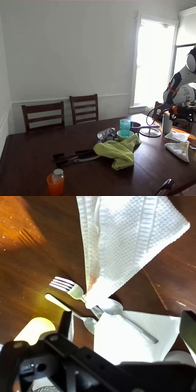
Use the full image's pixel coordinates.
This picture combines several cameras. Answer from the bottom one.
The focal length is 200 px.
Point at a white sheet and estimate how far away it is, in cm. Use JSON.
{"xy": [126, 340], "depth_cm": 41.5}
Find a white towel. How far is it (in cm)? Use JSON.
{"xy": [129, 248], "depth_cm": 28.8}
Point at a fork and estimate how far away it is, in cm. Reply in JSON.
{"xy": [75, 291], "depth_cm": 36.5}
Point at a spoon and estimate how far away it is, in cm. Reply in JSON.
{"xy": [110, 306], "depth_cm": 37.3}
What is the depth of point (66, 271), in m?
0.349
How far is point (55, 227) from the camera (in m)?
0.309
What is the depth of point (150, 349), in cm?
42.1
